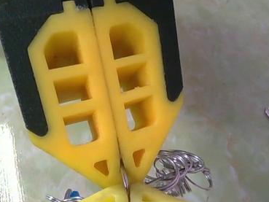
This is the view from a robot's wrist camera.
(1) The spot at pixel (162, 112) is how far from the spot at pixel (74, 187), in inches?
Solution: around 9.8 in
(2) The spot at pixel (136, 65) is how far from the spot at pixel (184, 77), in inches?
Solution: around 11.2 in
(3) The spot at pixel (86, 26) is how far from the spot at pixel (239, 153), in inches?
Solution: around 11.7 in
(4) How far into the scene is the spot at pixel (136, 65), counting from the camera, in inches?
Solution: around 3.5 in
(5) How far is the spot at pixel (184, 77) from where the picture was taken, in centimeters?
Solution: around 36.7 cm
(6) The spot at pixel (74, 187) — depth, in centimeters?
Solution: around 31.2 cm
